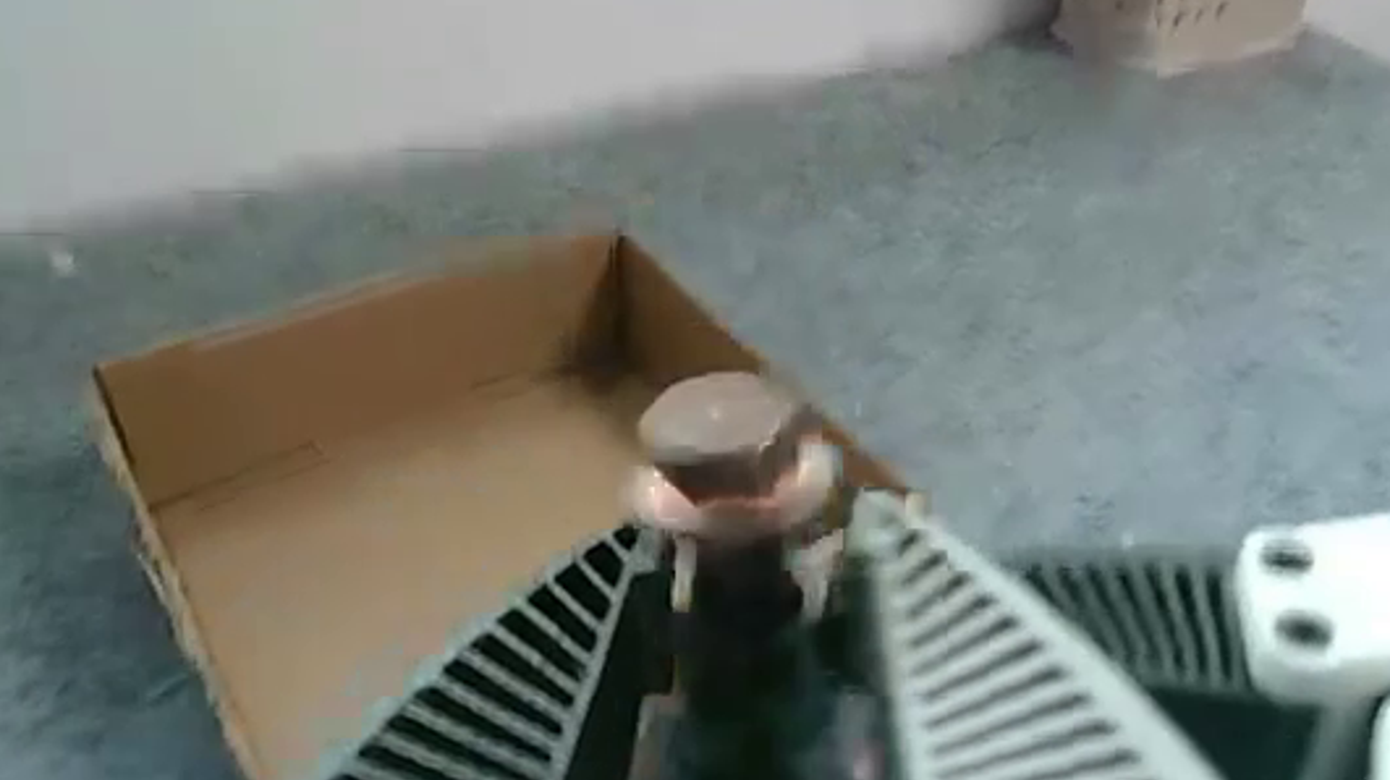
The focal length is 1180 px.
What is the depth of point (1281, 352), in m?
0.435
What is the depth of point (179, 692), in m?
0.286
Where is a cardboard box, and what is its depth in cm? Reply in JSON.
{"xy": [352, 467], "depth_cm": 34.9}
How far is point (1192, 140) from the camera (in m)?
0.573
